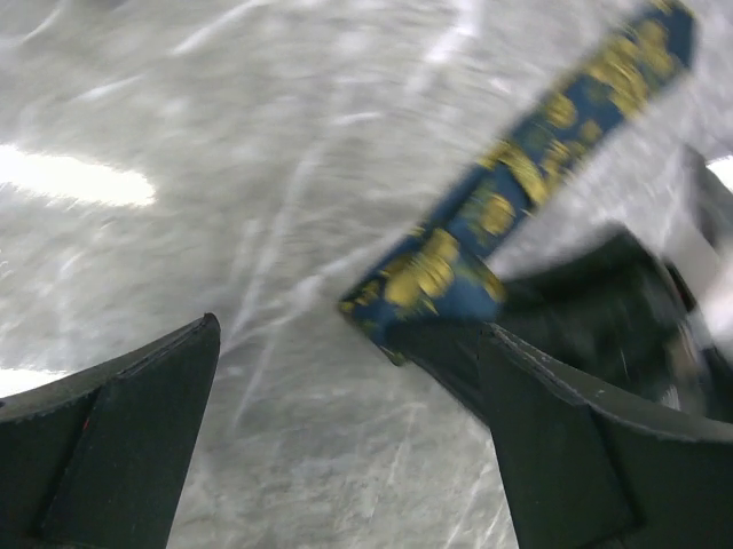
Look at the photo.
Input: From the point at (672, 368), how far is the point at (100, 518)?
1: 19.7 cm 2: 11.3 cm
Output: 1
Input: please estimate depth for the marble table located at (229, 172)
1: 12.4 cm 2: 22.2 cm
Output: 2
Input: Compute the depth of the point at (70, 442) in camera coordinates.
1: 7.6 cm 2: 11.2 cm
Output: 1
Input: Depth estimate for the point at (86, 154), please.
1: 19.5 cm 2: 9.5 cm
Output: 1
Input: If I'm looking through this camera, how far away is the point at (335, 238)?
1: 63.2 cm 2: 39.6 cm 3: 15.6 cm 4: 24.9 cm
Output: 4
